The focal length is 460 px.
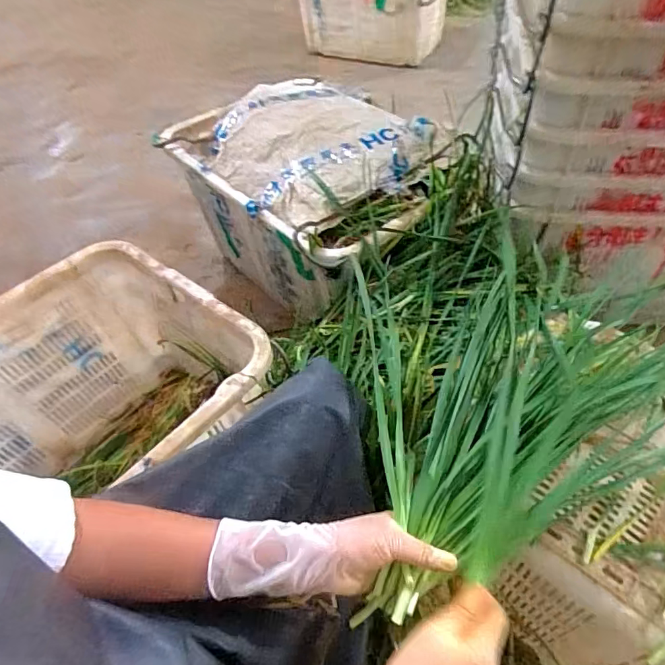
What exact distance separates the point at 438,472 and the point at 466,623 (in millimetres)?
133

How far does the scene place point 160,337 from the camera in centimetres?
102.0

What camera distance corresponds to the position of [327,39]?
1.94 meters

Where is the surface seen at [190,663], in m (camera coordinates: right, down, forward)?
(-0.102, 0.243, 0.331)

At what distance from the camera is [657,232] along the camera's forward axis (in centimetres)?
85.3

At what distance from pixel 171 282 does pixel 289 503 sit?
1.608 ft

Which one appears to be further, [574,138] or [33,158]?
[33,158]

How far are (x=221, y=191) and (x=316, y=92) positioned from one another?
0.36 m

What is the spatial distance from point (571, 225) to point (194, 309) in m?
0.72

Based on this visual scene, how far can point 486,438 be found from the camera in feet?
1.42

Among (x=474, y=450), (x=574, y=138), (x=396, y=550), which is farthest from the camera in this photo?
(x=574, y=138)

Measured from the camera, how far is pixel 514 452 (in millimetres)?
431

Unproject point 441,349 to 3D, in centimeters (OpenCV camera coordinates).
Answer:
(17.4, 2.9, 71.0)

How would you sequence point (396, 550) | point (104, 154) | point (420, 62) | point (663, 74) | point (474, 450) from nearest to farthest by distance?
point (396, 550), point (474, 450), point (663, 74), point (104, 154), point (420, 62)

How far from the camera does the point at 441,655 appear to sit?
0.31 m

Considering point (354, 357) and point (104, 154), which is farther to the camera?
point (104, 154)

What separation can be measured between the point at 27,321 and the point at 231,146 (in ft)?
1.69

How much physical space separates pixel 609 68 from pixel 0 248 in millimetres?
1637

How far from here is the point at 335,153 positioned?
963mm

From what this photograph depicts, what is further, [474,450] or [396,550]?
[474,450]

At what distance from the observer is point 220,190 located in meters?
0.98

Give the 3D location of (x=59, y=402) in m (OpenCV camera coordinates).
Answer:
(-0.520, 0.141, 0.945)

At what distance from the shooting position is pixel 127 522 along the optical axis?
405 mm
